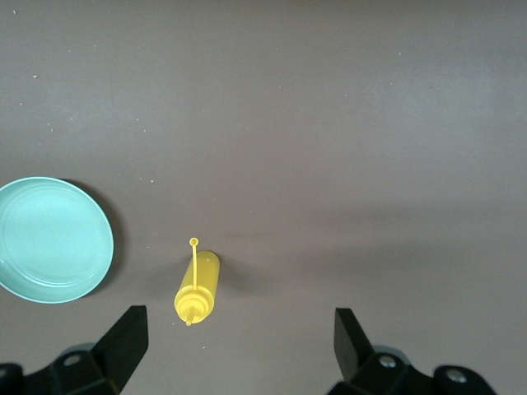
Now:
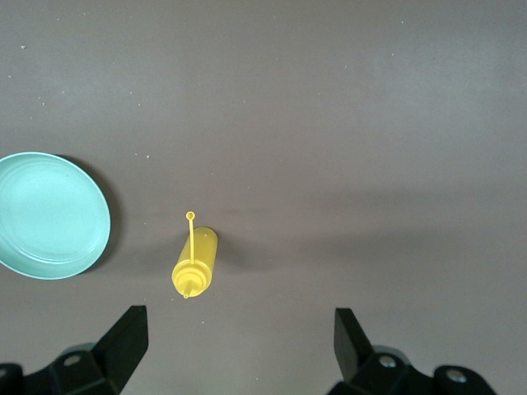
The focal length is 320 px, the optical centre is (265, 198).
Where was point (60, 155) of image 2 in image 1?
[66, 180]
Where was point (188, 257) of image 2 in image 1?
[191, 283]
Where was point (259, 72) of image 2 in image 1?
[262, 100]
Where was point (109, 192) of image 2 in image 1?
[112, 216]
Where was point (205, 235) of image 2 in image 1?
[207, 260]
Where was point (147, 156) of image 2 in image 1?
[152, 181]
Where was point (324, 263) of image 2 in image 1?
[326, 288]
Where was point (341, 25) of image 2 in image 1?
[341, 56]
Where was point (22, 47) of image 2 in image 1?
[34, 76]
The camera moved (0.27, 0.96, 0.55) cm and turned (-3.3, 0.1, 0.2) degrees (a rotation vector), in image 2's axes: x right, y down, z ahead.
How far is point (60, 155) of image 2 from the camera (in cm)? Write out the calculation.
Same point in image 1: (66, 180)
Lens distortion: small
Corrected for the turn = (66, 180) rotated by (3.3, -0.1, -0.2) degrees = (64, 162)
Parallax in y = 162 - 155 = 7 px, too small to triangulate
Estimated depth ≈ 47.9 cm
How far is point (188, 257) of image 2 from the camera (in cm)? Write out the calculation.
Same point in image 1: (191, 283)
Lens distortion: small
Corrected for the turn = (191, 283) rotated by (3.3, -0.1, -0.2) degrees = (192, 264)
Parallax in y = 264 - 257 = 7 px, too small to triangulate
Estimated depth ≈ 38.9 cm
